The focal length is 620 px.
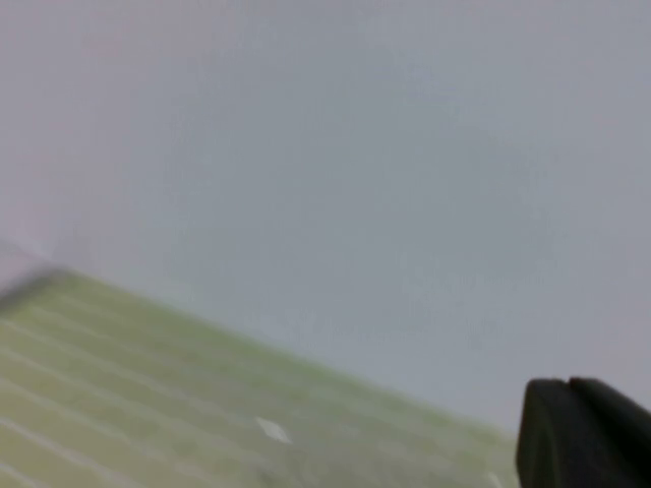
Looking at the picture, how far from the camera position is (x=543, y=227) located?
0.516 meters

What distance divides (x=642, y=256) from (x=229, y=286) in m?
0.408

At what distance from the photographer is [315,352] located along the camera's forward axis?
687mm

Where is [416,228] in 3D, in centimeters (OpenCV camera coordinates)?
(8.4, -2.7, 56.1)

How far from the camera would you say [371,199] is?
1.853 feet

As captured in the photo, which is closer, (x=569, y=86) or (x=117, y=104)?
(x=569, y=86)

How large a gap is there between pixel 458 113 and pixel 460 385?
0.929ft

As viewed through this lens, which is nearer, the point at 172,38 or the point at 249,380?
the point at 172,38

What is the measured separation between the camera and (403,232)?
1.865 ft

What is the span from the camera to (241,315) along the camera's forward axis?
703mm

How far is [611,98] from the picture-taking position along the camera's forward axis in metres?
0.452

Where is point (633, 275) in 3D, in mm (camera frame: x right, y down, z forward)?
(252, 14, 507)

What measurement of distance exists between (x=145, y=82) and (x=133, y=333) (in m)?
0.285

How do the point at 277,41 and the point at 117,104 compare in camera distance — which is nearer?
the point at 277,41

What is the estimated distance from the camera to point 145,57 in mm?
587

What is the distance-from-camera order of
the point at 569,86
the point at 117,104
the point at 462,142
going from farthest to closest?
1. the point at 117,104
2. the point at 462,142
3. the point at 569,86

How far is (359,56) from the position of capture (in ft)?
1.664

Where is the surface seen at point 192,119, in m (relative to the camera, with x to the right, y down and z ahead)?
(-0.127, -0.134, 0.599)

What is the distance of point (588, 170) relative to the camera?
0.481 metres

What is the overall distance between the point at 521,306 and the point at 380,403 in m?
0.174

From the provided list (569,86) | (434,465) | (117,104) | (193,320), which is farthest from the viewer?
(193,320)

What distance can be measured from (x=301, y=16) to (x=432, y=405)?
1.289 ft

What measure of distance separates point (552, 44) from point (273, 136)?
249mm
